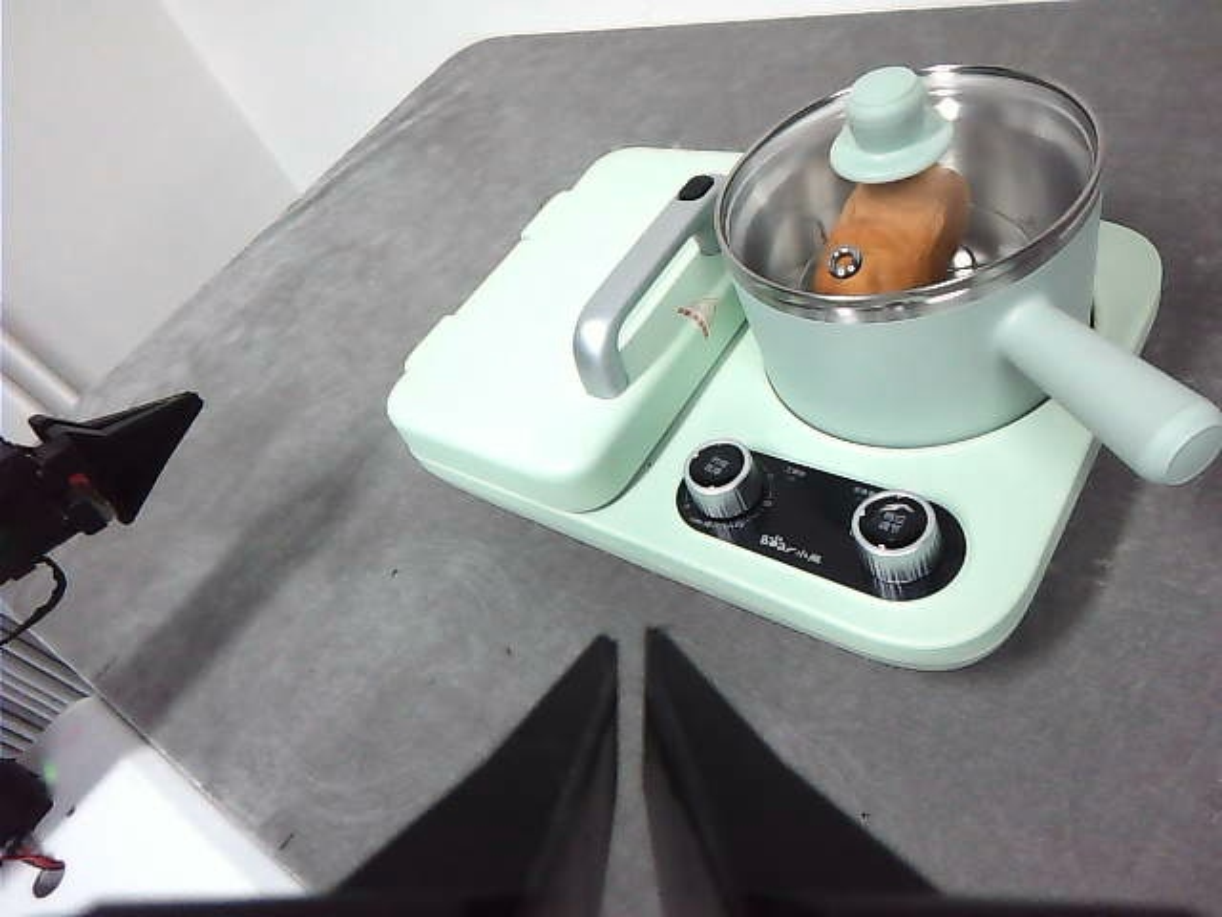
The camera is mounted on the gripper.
Q: Taking the top-left corner as the origin, which would have the maximum y pixel coordinate, the knob at (722, 478) or the orange-brown potato at (905, 228)?
A) the knob
B) the orange-brown potato
A: A) the knob
Q: Scanning the photo from top to bottom, do you reach the knob at (722, 478) after the orange-brown potato at (905, 228)?
A) no
B) yes
A: B) yes
